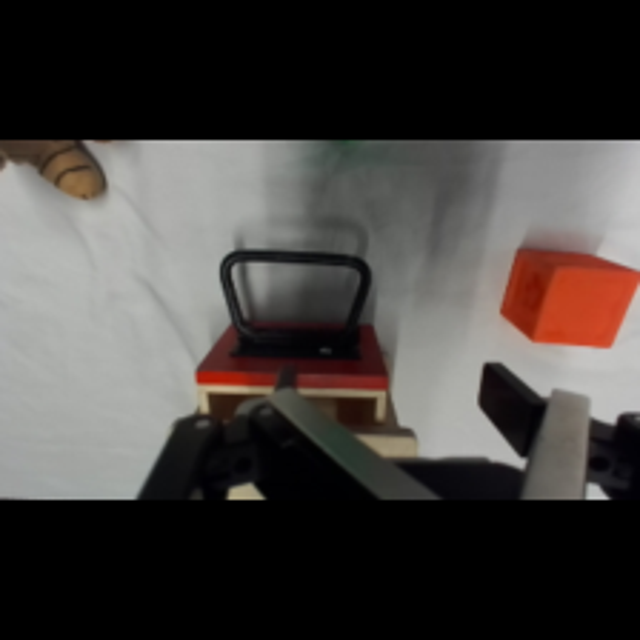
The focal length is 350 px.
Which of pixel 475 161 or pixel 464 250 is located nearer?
pixel 475 161

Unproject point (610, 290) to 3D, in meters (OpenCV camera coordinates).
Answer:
(0.190, -0.023, 0.227)

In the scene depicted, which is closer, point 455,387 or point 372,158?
point 372,158

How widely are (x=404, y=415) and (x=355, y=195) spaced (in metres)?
0.207

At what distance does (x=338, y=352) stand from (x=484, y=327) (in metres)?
0.143

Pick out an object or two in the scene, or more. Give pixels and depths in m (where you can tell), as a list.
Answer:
- drawer (292,358)
- dark loop handle (295,292): 0.287 m

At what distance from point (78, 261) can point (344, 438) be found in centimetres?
29.1

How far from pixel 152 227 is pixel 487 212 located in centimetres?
25.6

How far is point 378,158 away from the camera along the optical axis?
24.7 centimetres

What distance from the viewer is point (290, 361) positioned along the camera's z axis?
22.7 centimetres

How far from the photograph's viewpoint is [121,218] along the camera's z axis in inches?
10.50

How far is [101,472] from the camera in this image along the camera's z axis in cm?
37.0

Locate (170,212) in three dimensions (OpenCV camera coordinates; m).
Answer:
(-0.116, -0.086, 0.264)

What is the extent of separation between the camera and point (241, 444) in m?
0.103

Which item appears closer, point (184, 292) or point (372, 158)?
point (372, 158)

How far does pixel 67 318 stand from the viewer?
11.83 inches

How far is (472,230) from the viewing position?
26.5 centimetres

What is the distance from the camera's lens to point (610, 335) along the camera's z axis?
24.0cm
